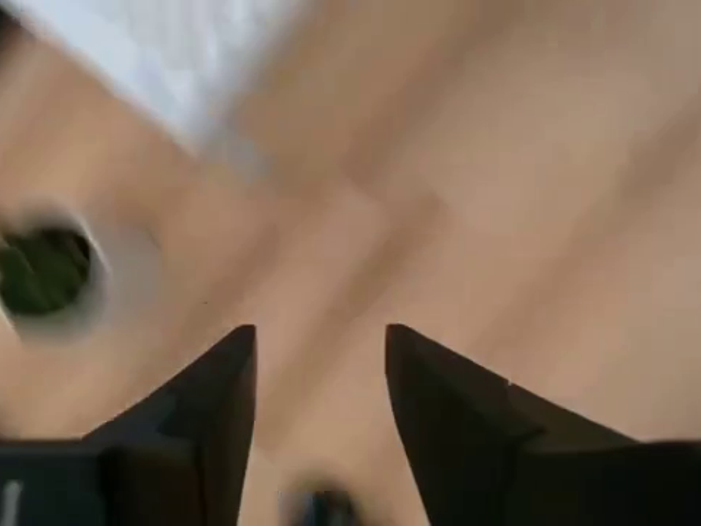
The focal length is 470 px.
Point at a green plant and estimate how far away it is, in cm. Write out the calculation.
Location: (44, 271)
Edges: (37, 230), (49, 314)
Apparent size = √((49 − 37)² + (314 − 230)²) = 85 px
Physical size ≈ 5.0 cm
Distance from the camera = focal length × physical size ÷ apparent size = 470 × 5.0 ÷ 85 = 27.6 cm
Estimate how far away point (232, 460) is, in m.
0.079
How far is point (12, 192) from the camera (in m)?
0.344
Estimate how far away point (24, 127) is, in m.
0.340
